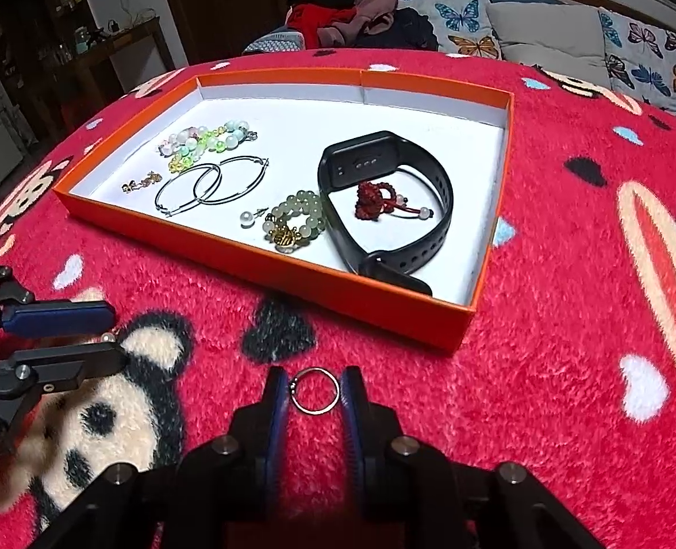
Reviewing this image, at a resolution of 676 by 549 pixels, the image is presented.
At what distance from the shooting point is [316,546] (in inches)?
3.37

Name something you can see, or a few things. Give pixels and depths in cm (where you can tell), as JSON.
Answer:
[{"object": "thin metal ring", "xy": [314, 389]}, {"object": "red plush cloth", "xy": [603, 375], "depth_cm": 11.0}]

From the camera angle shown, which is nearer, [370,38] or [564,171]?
[564,171]

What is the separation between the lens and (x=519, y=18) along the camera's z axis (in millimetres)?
1097

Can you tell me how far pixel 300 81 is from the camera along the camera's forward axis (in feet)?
0.877

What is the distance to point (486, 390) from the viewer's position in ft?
0.383

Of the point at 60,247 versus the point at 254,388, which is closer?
the point at 254,388

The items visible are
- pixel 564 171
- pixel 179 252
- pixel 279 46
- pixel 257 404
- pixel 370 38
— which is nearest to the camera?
pixel 257 404

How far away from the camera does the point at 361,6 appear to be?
3.858 feet

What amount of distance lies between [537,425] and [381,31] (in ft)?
4.933

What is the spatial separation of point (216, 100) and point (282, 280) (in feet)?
0.885

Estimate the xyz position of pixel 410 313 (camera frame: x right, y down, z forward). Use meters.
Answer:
(0.024, 0.013, 0.114)

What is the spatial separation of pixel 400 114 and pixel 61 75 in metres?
2.386

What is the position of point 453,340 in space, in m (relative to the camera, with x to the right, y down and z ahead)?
(0.041, 0.023, 0.117)

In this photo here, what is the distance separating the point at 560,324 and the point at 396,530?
0.105 m

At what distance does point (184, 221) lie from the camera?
0.192 m

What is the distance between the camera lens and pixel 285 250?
0.165 meters

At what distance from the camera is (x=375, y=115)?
0.795 feet
